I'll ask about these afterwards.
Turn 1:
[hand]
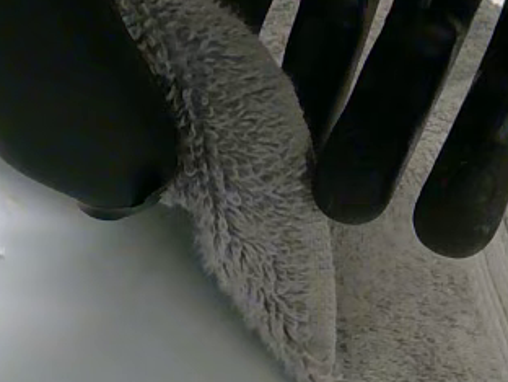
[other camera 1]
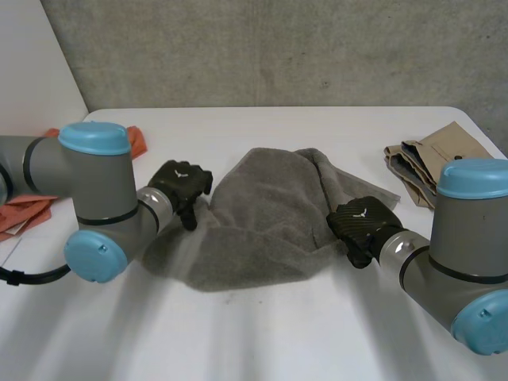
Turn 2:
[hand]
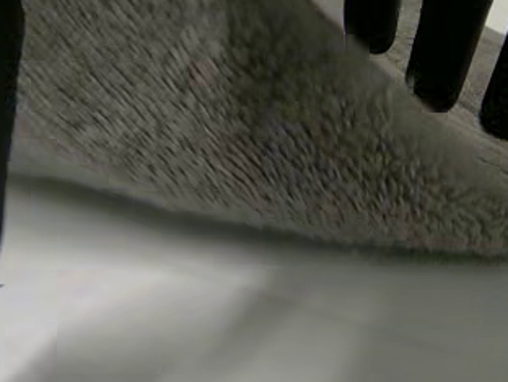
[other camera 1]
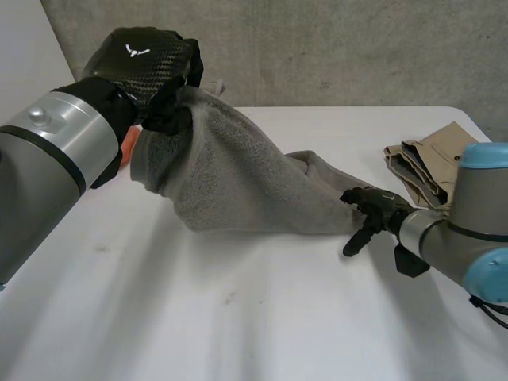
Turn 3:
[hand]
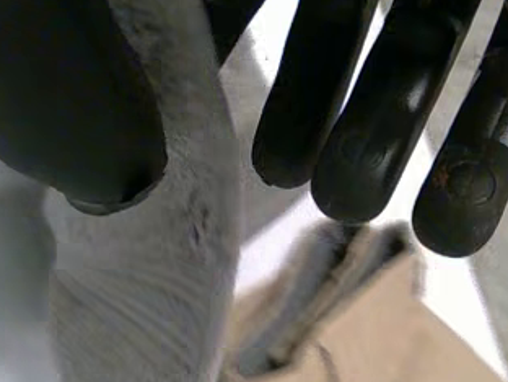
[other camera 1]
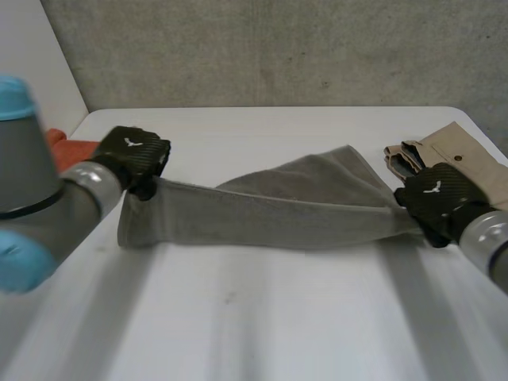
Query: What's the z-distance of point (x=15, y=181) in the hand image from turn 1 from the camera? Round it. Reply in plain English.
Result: Point (x=15, y=181) in the hand image from turn 1 is at a depth of 7 inches.
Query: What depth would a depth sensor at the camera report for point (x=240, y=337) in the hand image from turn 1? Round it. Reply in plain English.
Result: Looking through the camera, point (x=240, y=337) in the hand image from turn 1 is about 7 inches away.
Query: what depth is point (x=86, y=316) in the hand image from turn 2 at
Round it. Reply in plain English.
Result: Looking through the camera, point (x=86, y=316) in the hand image from turn 2 is about 6 inches away.
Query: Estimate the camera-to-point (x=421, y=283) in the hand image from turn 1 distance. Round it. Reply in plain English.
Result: Along the camera's viewing axis, point (x=421, y=283) in the hand image from turn 1 is 9 inches out.
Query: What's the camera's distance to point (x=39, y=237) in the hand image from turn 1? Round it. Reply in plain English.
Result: Relative to the camera, point (x=39, y=237) in the hand image from turn 1 sits at a depth of 6 inches.
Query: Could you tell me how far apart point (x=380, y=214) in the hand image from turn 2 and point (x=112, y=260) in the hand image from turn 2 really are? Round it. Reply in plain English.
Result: The Euclidean distance from point (x=380, y=214) in the hand image from turn 2 to point (x=112, y=260) in the hand image from turn 2 measures 3 inches.
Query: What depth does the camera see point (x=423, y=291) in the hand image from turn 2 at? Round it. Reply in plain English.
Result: The estimated depth of point (x=423, y=291) in the hand image from turn 2 from the camera is 6 inches.
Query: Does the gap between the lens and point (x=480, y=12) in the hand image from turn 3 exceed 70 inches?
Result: No
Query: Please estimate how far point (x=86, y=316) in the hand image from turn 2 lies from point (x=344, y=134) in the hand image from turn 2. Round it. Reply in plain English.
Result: The real-world distance between point (x=86, y=316) in the hand image from turn 2 and point (x=344, y=134) in the hand image from turn 2 is approximately 3 inches.
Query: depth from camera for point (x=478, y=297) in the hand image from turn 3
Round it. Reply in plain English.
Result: Point (x=478, y=297) in the hand image from turn 3 lies at roughly 28 inches from the camera.
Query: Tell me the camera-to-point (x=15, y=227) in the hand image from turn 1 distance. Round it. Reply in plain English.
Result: The estimated depth of point (x=15, y=227) in the hand image from turn 1 from the camera is 6 inches.
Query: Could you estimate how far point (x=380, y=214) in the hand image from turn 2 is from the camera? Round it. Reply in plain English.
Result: In camera coordinates, point (x=380, y=214) in the hand image from turn 2 has a depth of 6 inches.
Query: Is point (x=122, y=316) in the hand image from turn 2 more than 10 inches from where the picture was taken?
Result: No
